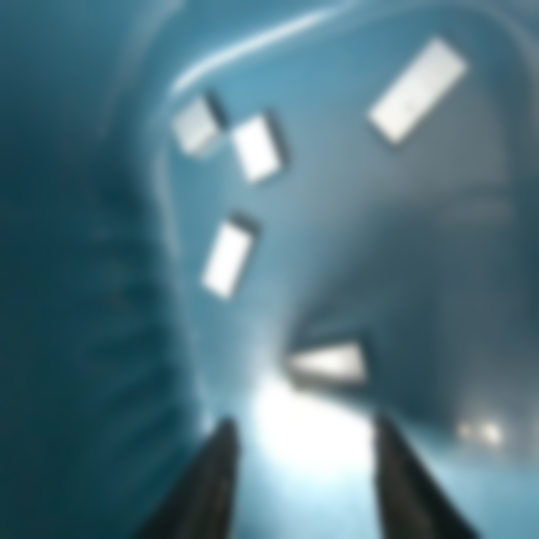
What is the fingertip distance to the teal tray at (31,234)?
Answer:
0.096 m
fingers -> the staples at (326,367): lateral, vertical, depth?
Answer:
right: 0.008 m / up: 0.010 m / forward: 0.017 m
